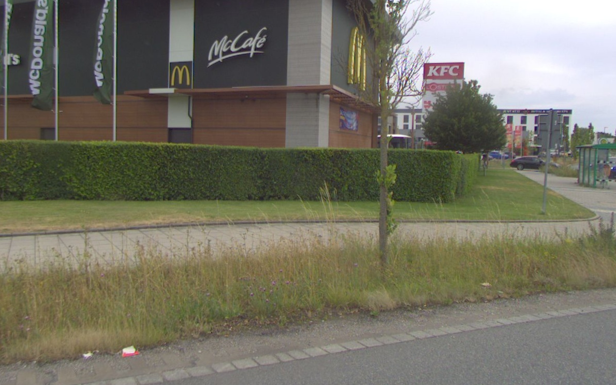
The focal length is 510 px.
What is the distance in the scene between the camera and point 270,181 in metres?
15.6

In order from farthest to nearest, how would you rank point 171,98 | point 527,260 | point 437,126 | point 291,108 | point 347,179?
point 437,126 → point 171,98 → point 291,108 → point 347,179 → point 527,260

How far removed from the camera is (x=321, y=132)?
74.1 feet

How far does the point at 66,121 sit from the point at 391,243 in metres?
24.8

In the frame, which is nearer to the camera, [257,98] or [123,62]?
[257,98]

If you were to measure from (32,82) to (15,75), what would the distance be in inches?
326

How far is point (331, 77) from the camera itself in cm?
2355

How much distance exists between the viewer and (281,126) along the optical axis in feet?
74.9

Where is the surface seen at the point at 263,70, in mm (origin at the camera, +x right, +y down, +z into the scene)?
(-2011, -5317, 22929)

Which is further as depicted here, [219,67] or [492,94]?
[492,94]

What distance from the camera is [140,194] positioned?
14050 millimetres

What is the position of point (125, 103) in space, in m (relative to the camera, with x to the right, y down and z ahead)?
(-9.40, -4.41, 25.43)

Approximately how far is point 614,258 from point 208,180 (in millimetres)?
9975

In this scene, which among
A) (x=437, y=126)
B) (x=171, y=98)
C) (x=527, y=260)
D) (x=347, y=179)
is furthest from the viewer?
(x=437, y=126)

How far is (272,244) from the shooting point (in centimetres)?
737

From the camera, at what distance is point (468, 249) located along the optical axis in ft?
23.6

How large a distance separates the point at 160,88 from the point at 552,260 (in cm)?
1894

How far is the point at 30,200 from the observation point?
12.5 metres

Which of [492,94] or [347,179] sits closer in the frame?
[347,179]

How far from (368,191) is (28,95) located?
1945cm

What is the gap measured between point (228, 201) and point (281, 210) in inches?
102

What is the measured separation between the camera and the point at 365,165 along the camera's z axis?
16566 mm

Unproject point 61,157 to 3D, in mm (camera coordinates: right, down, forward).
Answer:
(-6619, -897, 13094)
